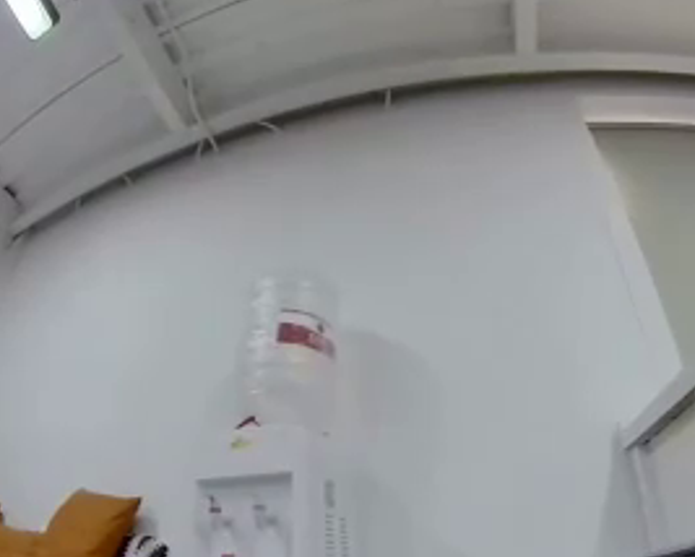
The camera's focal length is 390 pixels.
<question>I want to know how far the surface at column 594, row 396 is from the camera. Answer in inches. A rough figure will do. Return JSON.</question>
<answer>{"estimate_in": 35}</answer>
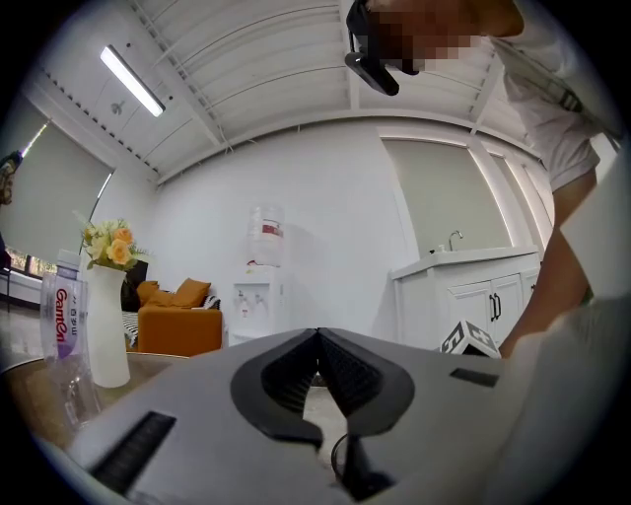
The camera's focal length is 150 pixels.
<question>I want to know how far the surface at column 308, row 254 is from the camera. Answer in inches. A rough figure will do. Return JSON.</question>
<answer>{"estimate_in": 45}</answer>
